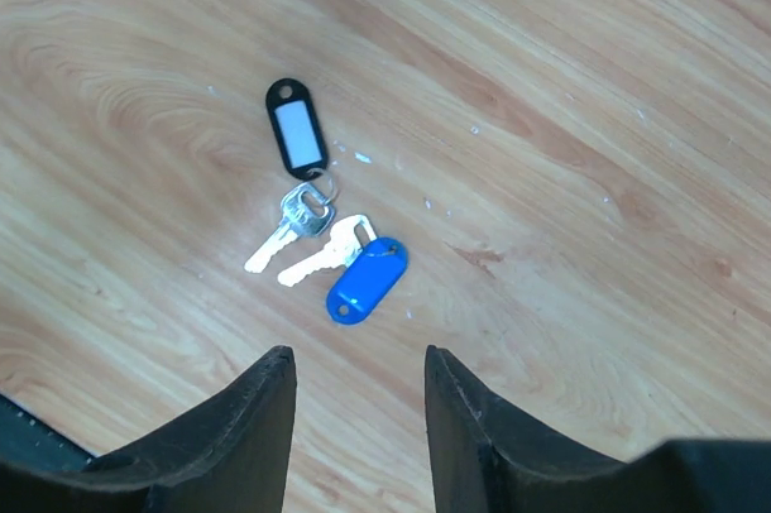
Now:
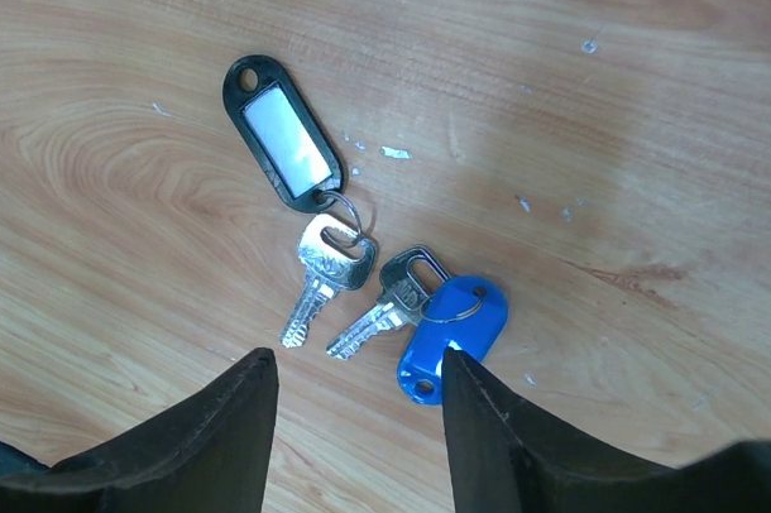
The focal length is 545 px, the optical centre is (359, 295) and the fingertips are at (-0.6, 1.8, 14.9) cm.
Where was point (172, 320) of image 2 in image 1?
[160, 239]
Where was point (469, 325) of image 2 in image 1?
[381, 271]
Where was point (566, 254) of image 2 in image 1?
[444, 237]
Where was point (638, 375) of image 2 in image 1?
[470, 318]
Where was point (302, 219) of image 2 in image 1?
[290, 183]
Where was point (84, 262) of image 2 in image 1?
[97, 180]
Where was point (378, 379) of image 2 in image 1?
[309, 303]
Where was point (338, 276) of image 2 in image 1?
[303, 225]
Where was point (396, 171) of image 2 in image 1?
[359, 168]
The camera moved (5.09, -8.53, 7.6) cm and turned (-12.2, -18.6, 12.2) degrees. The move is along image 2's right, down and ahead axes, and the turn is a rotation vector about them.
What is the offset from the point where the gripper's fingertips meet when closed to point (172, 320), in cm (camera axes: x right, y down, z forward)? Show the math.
In image 1: (160, 239)
Lens distortion: small
Without the rotation = (160, 239) rotated by (12.2, 18.6, -12.2) degrees = (322, 149)
Shift in y = 149 − 320 = -171 px
Pixels from centre = 149 − 295 = -146 px
Depth = (focal length × move down − pixels from centre × move ahead) ÷ shift = (545 × (-8.53) − (-146) × 7.6) ÷ (-171) = (-4648.85 − (-1109.6)) ÷ (-171) = -3539.25 ÷ (-171) = 20.7 cm
Right of the camera = (x − centre x) × depth ÷ focal length = (172 − 359) × 20.7 ÷ 545 = -7.1 cm
Down from the camera = (y − centre y) × depth ÷ focal length = (320 − 295) × 20.7 ÷ 545 = 0.9 cm
Offset = (right, down, depth) − fingertips = (-7.1, 0.9, 20.7) − (-0.6, 1.8, 14.9) = (-6.5, -0.9, 5.8) cm
Is that point where the fingertips would close? no
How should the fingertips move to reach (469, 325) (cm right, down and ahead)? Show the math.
In image 1: (381, 271)
Lens distortion: small
Without the rotation = (381, 271) rotated by (12.2, 18.6, -12.2) degrees = (551, 121)
Shift in y = 121 − 325 = -204 px
Pixels from centre = 121 − 295 = -174 px
Depth = (focal length × move down − pixels from centre × move ahead) ÷ shift = (545 × (-8.53) − (-174) × 7.6) ÷ (-204) = (-4648.85 − (-1322.4)) ÷ (-204) = -3326.45 ÷ (-204) = 16.3 cm
Right of the camera = (x − centre x) × depth ÷ focal length = (469 − 359) × 16.3 ÷ 545 = 3.3 cm
Down from the camera = (y − centre y) × depth ÷ focal length = (325 − 295) × 16.3 ÷ 545 = 0.9 cm
Offset = (right, down, depth) − fingertips = (3.3, 0.9, 16.3) − (-0.6, 1.8, 14.9) = (3.9, -0.9, 1.4) cm
Is that point where the fingertips would close? no
